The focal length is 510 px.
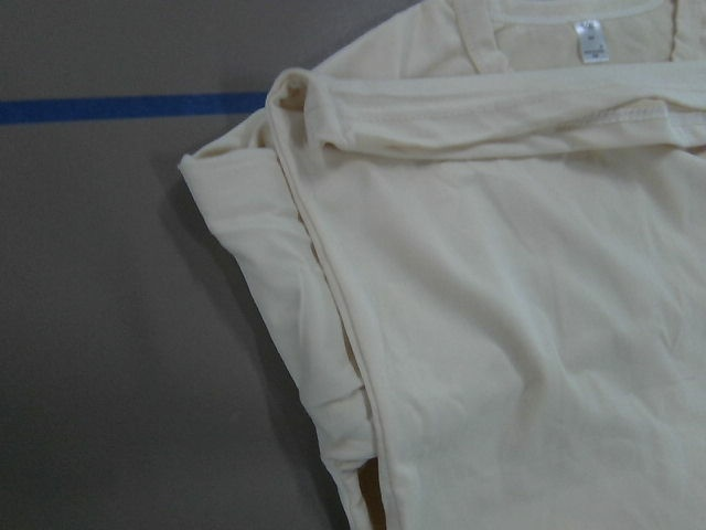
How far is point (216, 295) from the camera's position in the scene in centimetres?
21.1

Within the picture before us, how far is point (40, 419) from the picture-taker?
185mm

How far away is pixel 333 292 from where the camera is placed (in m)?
0.20

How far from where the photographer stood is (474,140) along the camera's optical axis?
250 millimetres

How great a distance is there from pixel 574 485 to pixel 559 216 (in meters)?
0.13

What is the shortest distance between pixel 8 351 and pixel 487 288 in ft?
0.63

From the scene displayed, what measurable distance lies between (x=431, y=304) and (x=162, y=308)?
11.1cm

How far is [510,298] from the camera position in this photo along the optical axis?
23.2cm

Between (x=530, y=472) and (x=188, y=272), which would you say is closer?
(x=188, y=272)

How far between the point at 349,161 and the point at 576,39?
0.17m

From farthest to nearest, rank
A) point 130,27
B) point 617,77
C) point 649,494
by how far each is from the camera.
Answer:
point 617,77 > point 649,494 > point 130,27

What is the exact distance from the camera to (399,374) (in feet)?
0.66

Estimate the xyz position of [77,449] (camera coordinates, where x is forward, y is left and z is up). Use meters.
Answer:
(0.187, 0.101, -0.066)

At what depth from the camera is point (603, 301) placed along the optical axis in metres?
0.25

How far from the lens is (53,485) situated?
7.18 inches

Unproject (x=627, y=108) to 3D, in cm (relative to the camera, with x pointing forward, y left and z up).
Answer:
(26.3, -14.1, 8.2)

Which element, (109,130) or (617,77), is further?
(617,77)

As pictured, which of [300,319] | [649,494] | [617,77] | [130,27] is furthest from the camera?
[617,77]

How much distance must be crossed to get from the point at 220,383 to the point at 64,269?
0.242 feet

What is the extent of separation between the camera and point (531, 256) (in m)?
0.24

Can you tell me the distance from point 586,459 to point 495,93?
0.18 metres

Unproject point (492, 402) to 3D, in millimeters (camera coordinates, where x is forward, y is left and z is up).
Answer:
(220, -60, -58)

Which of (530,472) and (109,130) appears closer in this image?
(109,130)
